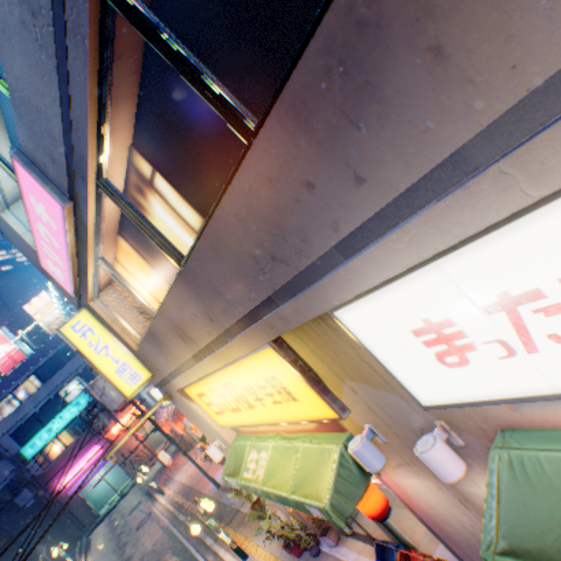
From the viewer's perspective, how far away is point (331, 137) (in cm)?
275

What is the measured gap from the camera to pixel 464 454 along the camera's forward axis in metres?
4.70

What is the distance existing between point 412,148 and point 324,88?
592mm

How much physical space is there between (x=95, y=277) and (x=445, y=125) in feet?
26.2

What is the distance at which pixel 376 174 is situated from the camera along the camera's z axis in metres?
2.72

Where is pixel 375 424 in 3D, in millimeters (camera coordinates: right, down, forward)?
(1172, 1832, 5528)

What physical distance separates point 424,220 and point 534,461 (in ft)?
7.41

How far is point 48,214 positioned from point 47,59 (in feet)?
11.0

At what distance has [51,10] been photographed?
3.63m

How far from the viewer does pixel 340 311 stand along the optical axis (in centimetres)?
409

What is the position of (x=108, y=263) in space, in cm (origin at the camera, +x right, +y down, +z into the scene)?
(-363, -34, 894)

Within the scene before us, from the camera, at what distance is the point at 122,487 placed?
1640 inches

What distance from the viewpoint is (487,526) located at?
3.61 m

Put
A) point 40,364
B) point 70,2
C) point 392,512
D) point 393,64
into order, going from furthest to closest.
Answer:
point 40,364 > point 392,512 > point 70,2 > point 393,64

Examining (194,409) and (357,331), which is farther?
(194,409)

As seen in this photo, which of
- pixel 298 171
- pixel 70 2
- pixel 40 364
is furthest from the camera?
pixel 40 364

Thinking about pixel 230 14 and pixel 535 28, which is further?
pixel 230 14

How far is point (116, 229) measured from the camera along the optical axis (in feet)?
25.1

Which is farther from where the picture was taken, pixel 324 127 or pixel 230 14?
pixel 230 14

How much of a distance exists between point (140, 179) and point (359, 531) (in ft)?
30.4

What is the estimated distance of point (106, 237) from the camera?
756 cm

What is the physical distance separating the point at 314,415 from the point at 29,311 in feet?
150

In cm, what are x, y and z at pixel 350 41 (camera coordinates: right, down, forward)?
(33, -117, 231)
